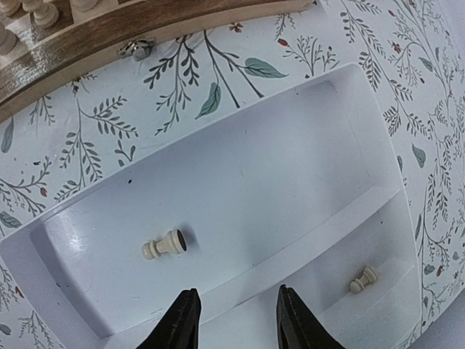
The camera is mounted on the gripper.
(1) Forward gap along the gripper's pointing direction between gripper tips and the small pale cream pawn? Use cm.
Solution: 5.4 cm
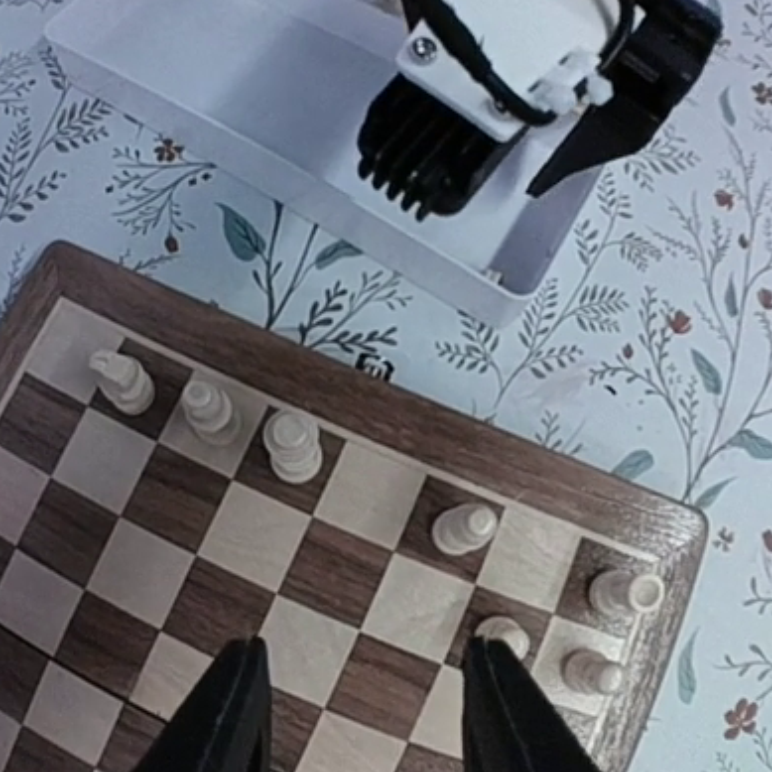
(2) Forward gap along the gripper's pointing direction between gripper tips and the checkered wooden board at (253, 534)? Use cm.
Solution: 10.7 cm
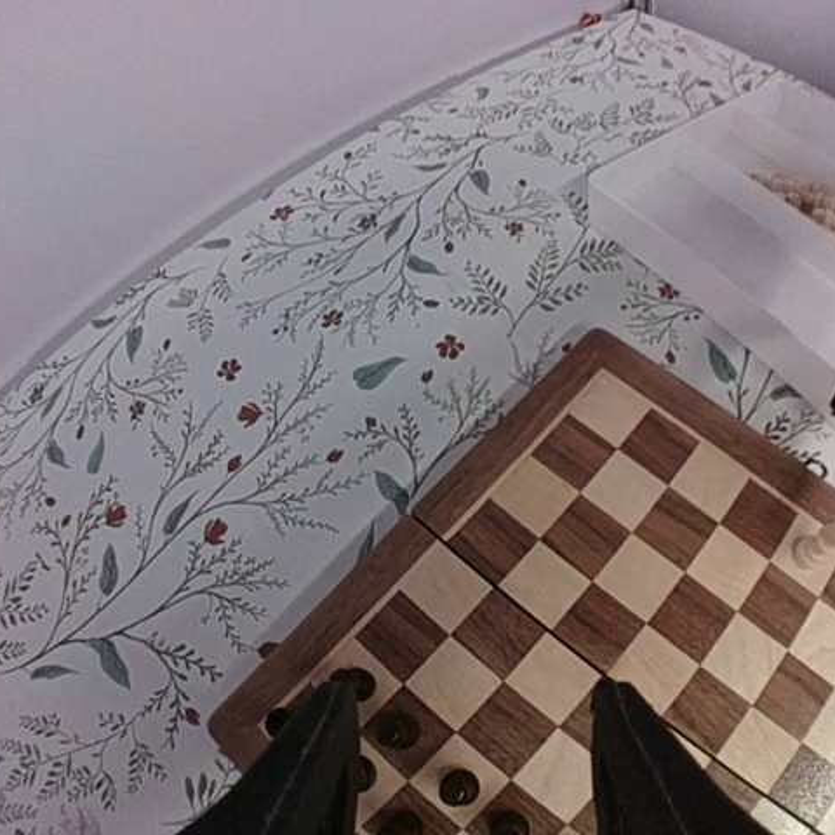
(3) Forward gap along the gripper's pointing direction between gripper tips and the white ridged tray at (740, 244)? Use cm.
Solution: 32.2 cm
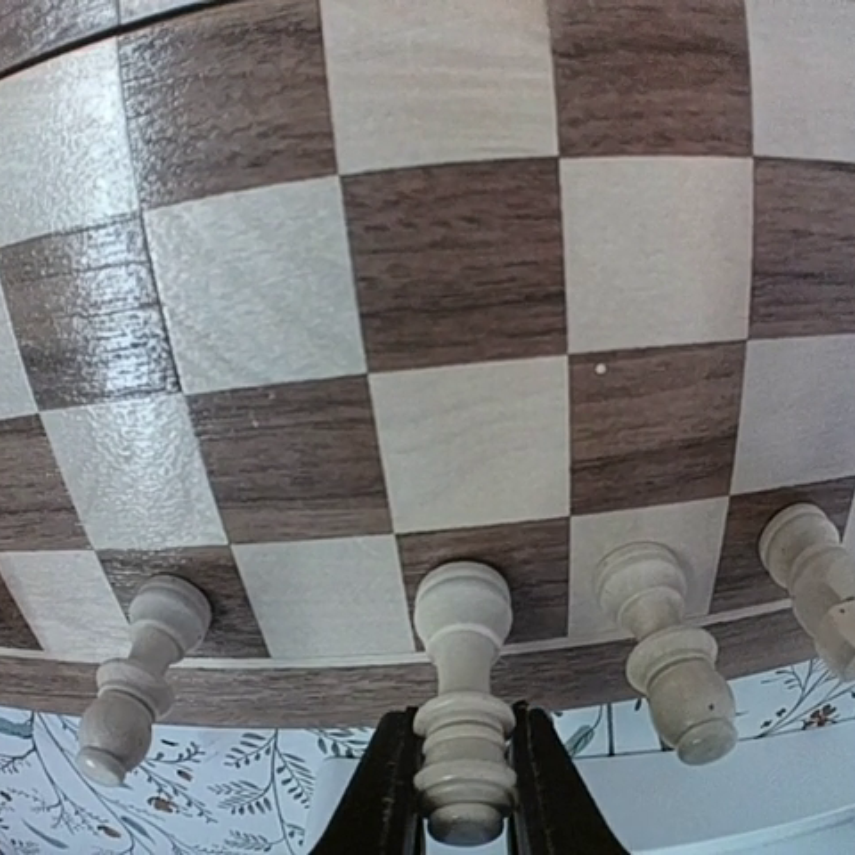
(4) Forward gap along the gripper's pointing direction between gripper tips and the board at (455, 268)? Use cm.
Solution: 2.4 cm
